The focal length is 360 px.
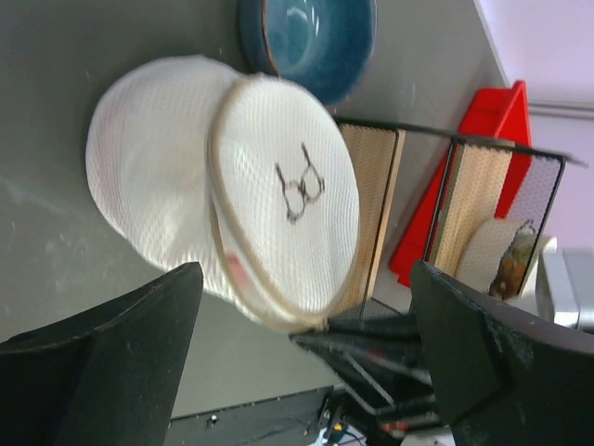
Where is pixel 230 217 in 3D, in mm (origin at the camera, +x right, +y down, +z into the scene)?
(-37, -3, 186)

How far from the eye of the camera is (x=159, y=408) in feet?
0.352

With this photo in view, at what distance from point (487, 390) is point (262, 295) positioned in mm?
132

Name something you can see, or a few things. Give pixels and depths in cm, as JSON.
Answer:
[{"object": "blue bowl", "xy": [307, 38], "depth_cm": 37.0}]

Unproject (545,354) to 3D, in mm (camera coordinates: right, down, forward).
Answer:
(44, 23, 64)

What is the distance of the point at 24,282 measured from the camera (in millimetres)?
265

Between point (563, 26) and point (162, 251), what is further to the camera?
point (563, 26)

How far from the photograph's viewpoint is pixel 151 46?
10.92 inches

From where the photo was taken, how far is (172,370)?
0.387ft

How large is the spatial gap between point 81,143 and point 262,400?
41.6 centimetres

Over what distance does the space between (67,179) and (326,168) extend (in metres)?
0.191

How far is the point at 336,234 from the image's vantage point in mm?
268

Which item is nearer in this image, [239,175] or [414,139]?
[239,175]

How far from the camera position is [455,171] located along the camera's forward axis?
0.344 m

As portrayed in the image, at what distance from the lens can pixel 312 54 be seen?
0.375m

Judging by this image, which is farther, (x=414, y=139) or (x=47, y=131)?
(x=414, y=139)

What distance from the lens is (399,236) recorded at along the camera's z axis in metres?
0.658

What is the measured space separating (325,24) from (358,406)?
635mm
